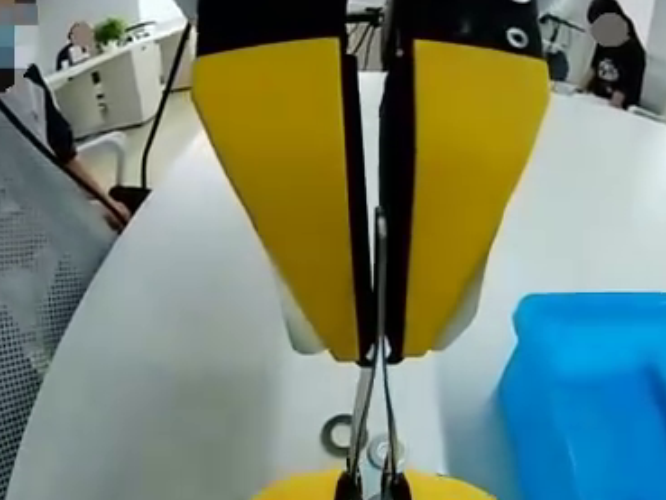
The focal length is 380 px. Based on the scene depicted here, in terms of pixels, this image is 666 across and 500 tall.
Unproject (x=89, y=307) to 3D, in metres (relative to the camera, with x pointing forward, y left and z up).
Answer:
(0.209, 0.158, -0.031)

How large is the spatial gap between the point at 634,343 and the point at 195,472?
0.209 meters

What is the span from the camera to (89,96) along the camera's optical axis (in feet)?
9.380

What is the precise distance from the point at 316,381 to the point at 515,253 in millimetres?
154

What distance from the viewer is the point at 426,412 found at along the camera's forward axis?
149 mm

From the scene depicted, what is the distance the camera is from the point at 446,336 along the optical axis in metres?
0.058

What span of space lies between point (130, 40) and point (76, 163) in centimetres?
353.4

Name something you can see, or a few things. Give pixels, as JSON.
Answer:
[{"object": "tweezers", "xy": [374, 399]}]

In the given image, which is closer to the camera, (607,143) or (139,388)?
(139,388)

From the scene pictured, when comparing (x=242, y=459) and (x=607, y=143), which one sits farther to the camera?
(x=607, y=143)

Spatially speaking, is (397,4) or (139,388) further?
(139,388)

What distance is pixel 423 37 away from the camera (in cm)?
4.7

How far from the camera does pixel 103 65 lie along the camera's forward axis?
8.450 feet

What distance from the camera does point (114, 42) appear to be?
278.2 centimetres

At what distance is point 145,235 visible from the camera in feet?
0.871

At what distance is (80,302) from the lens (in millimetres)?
213

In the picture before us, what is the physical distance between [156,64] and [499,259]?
3690 mm

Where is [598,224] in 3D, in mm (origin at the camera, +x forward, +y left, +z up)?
(257, -213, 28)
